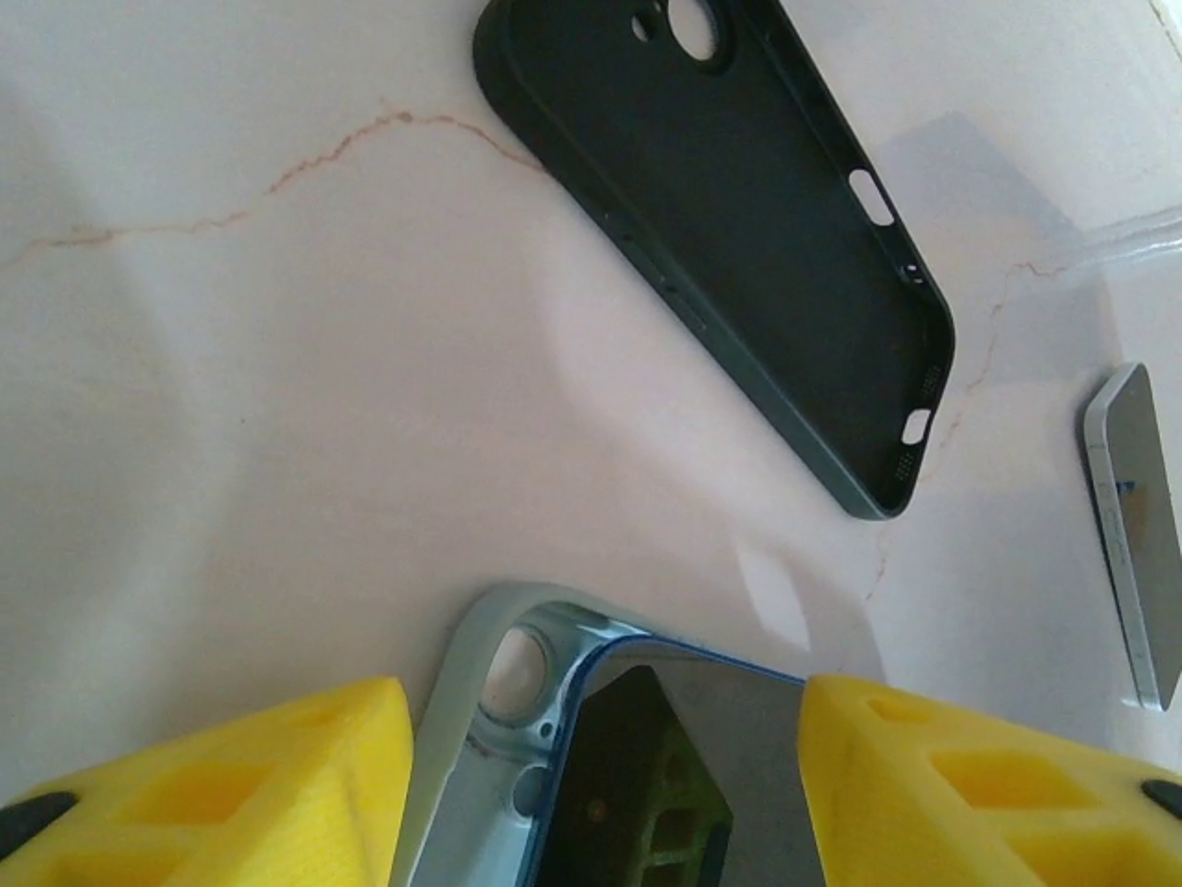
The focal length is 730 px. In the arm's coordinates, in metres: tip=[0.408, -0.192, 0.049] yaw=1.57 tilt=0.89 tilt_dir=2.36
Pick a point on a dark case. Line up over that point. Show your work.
Dark case: pixel (739, 241)
Where the gripper would land: (488, 683)
Gap right in the image: about 0.060 m
Gap up in the image: about 0.088 m
Image right, in the arm's axes = (cos(yaw), sin(yaw)) = (cos(1.57), sin(1.57)) = (0.001, 1.000)
Image up, in the arm's axes = (-sin(yaw), cos(yaw)) = (-1.000, 0.001)
Move = gap right * image right + gap up * image up = 0.060 * (0.001, 1.000) + 0.088 * (-1.000, 0.001) = (-0.088, 0.060) m
New position = tip + move = (0.408, -0.192) + (-0.088, 0.060) = (0.320, -0.132) m
Distance to move = sqrt((-0.088)^2 + 0.060^2) = 0.107 m
Lined up to begin with (within 0.02 m)? 0.107 >= 0.02, so no
